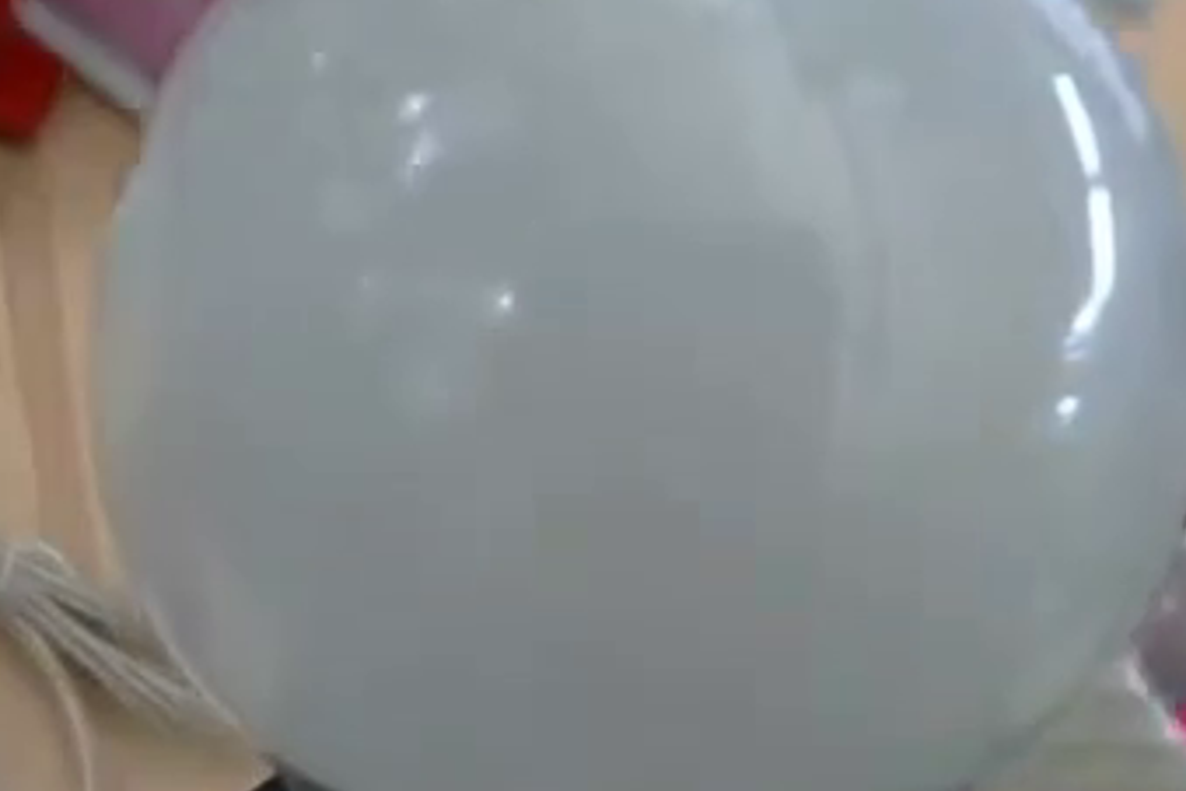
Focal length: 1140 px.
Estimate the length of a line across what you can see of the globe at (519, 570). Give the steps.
True size ≈ 5.7 cm
Edge pixels: (131, 570), (1166, 570)
Size in pixels = 1166 − 131 = 1035 px
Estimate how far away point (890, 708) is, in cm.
5.4
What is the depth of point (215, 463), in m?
0.061
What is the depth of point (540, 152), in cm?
5.5
